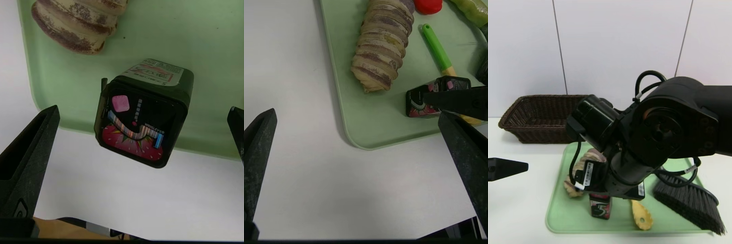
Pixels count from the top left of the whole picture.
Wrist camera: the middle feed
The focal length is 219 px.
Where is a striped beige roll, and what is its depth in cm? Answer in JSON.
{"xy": [382, 50], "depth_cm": 27.1}
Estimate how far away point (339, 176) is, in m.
0.286
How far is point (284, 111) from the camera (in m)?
0.274
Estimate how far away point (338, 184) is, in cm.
28.4
